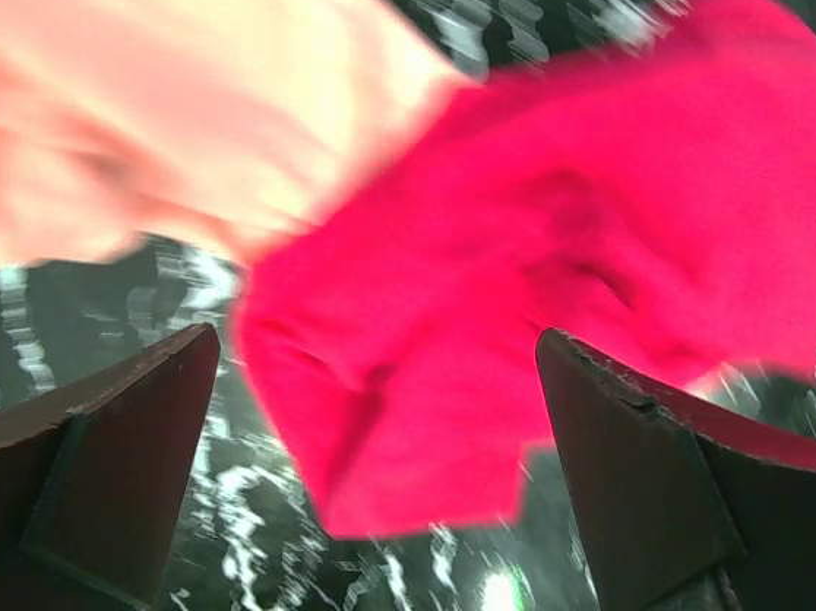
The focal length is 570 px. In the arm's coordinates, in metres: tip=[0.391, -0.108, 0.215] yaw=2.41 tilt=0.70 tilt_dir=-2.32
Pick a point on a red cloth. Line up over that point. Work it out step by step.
Red cloth: pixel (650, 205)
Where the gripper would land: (375, 249)
Gap right in the image ~ 0.142 m
Gap up in the image ~ 0.027 m
Image right, in the arm's axes = (cos(yaw), sin(yaw)) = (cos(2.41), sin(2.41)) = (-0.744, 0.668)
Image up, in the arm's axes = (-sin(yaw), cos(yaw)) = (-0.668, -0.744)
Move = gap right * image right + gap up * image up = 0.142 * (-0.744, 0.668) + 0.027 * (-0.668, -0.744) = (-0.124, 0.075) m
Goal = tip + move = (0.391, -0.108) + (-0.124, 0.075) = (0.267, -0.033) m
Length of the move = sqrt((-0.124)**2 + 0.075**2) = 0.145 m
Lined up before moving (within 0.02 m)? 0.145 >= 0.02, so no
